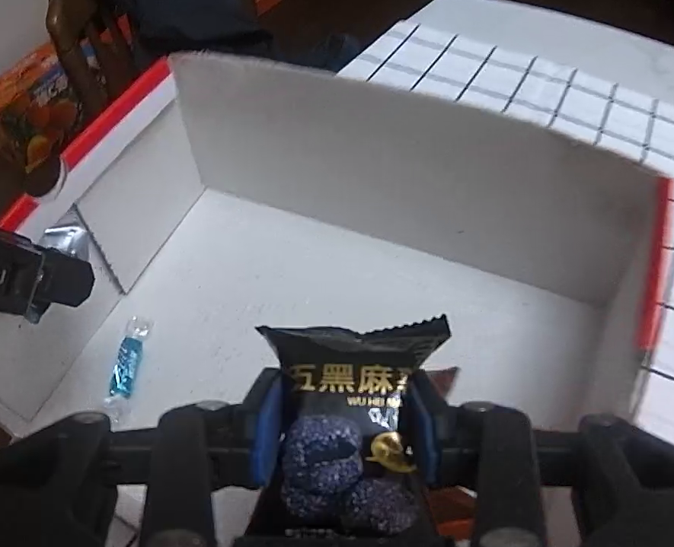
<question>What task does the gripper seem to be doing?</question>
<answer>Picking up or placing packaged snacks</answer>
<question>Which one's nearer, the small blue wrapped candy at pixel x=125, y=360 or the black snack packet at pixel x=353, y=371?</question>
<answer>black snack packet</answer>
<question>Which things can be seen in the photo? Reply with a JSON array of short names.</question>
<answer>["black snack packet", "blue wrapped candy", "white box with red edges", "checked cloth", "gripper", "wooden chair"]</answer>
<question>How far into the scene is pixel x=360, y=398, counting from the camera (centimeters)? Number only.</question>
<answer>13.3</answer>
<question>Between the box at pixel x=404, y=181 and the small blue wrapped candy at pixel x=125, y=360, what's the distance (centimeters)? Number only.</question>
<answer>18.1</answer>
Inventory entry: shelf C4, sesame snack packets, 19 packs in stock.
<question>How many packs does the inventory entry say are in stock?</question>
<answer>19 packs</answer>
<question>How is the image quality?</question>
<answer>Slightly soft and grainy, with dim lighting</answer>
